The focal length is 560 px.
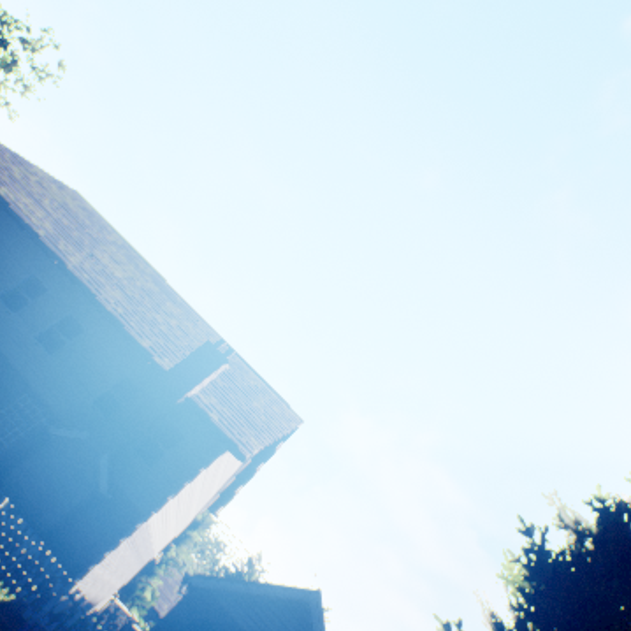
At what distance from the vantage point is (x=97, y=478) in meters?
15.6

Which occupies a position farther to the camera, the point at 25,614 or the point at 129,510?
the point at 129,510

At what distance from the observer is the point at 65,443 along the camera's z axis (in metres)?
15.9

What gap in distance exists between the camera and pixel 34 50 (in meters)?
40.5

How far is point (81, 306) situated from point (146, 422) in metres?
4.99

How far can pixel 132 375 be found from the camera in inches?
710

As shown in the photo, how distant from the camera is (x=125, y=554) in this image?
57.8 feet

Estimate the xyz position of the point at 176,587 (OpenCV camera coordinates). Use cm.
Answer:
(-1556, 3017, 5887)

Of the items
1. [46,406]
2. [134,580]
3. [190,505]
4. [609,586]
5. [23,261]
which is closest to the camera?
[609,586]

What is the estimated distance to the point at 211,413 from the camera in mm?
18005

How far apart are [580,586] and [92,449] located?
42.3ft

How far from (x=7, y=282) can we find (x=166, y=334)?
18.6 ft

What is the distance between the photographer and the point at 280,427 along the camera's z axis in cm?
2147

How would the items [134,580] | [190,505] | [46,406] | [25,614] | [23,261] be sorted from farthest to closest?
[134,580], [190,505], [23,261], [46,406], [25,614]

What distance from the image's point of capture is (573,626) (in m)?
11.5

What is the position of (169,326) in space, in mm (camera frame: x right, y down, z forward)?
(-5809, 461, 21600)

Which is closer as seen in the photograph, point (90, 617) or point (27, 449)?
point (90, 617)

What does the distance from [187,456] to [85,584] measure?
4.84m

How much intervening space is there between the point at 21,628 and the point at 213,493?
12.5m

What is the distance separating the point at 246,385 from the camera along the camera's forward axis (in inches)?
887

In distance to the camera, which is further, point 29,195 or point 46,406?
point 29,195

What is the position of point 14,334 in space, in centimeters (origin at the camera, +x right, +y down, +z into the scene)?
(-996, 66, 1772)

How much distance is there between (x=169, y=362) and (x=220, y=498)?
10.2m
